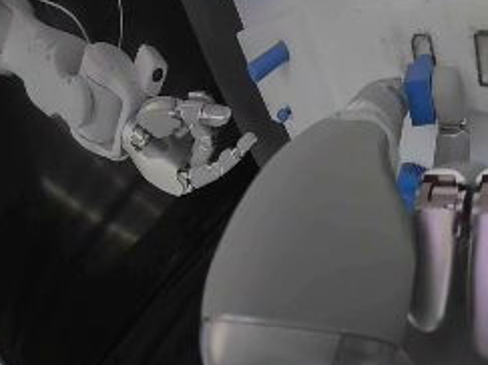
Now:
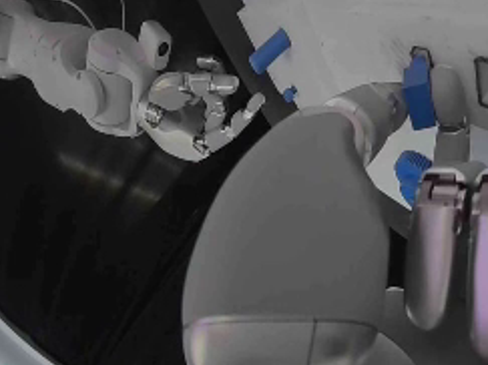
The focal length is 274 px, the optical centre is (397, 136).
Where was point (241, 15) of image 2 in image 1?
[240, 36]
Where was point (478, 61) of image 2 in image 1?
[478, 36]
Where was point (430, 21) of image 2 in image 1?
[432, 3]
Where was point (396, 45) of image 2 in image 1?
[397, 36]
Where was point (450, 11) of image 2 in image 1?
out of view
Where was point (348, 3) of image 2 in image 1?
[350, 5]
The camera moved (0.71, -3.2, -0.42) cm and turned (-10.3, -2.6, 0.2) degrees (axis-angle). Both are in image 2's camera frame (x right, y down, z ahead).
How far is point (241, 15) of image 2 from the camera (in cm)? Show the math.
Match in image 1: (240, 36)
Lens distortion: too large to triangulate
Depth ≈ 27.4 cm
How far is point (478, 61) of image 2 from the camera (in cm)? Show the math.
Match in image 1: (478, 36)
Lens distortion: too large to triangulate
Depth ≈ 11.4 cm
